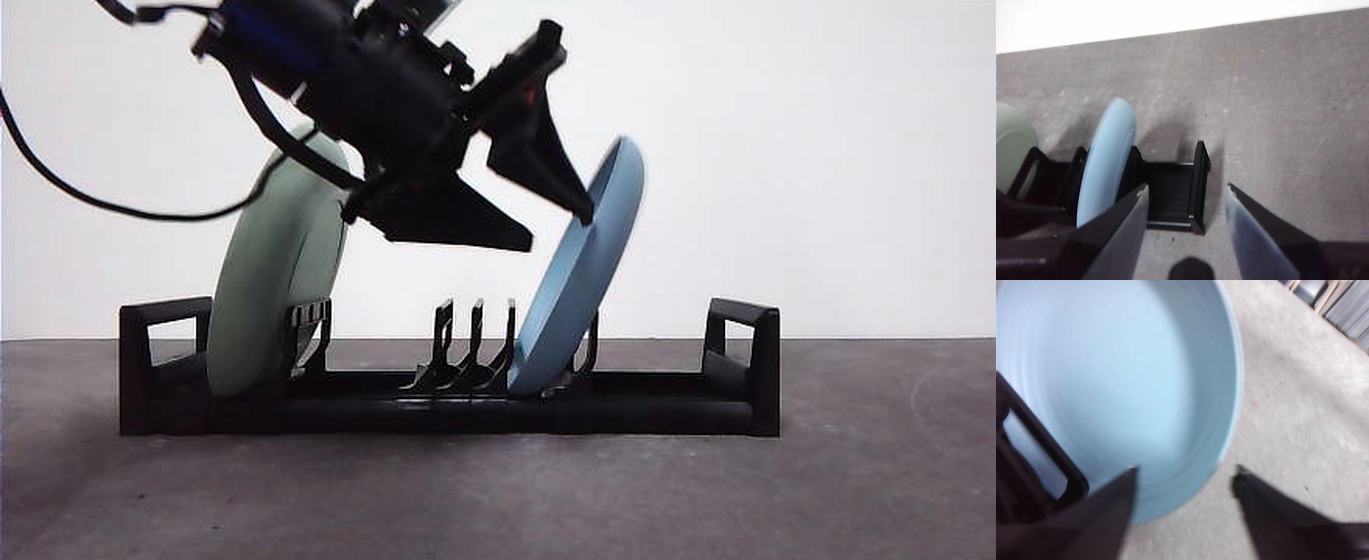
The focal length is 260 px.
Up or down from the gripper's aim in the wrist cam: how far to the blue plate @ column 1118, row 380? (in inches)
up by 1.2
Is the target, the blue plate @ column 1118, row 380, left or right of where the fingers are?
left
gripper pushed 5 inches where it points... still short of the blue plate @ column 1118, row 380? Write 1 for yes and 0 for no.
0
